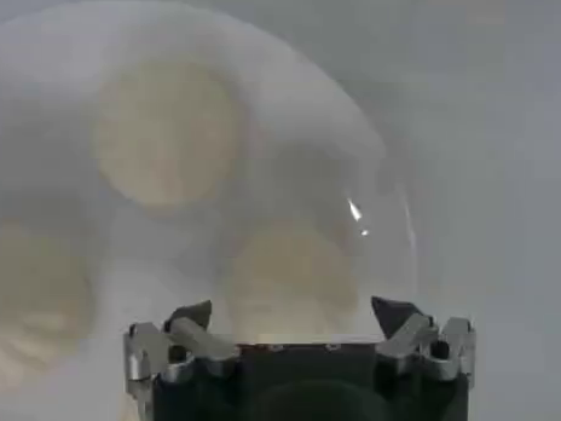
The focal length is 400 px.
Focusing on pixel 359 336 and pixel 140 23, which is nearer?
pixel 140 23

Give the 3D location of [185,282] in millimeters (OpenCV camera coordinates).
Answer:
(-56, 43, 234)

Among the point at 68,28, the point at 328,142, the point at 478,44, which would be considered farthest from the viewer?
the point at 478,44

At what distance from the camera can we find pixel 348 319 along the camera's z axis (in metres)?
0.259

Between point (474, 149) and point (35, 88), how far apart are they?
29.1 cm

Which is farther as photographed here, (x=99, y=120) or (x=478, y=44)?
(x=478, y=44)

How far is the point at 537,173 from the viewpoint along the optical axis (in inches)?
12.43

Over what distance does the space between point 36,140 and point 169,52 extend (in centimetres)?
8.5

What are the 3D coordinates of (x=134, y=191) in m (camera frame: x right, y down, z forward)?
(-0.083, -0.011, 0.224)

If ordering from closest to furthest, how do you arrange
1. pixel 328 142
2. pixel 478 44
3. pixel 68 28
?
1. pixel 68 28
2. pixel 328 142
3. pixel 478 44

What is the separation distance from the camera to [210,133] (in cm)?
23.3

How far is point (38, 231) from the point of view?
0.209 meters

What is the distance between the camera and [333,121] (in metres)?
0.243

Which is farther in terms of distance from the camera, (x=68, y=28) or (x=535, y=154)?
(x=535, y=154)

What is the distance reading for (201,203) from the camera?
0.235 m

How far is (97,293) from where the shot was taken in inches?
8.63

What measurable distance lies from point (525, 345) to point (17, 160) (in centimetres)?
37.8

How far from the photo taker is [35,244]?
0.685ft

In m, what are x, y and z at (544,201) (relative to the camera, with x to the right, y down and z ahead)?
(0.214, -0.007, 0.318)

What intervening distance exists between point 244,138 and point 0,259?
0.148m

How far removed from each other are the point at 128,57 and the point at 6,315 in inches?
5.98

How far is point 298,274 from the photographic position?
0.252m

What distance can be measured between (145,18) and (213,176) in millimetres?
92
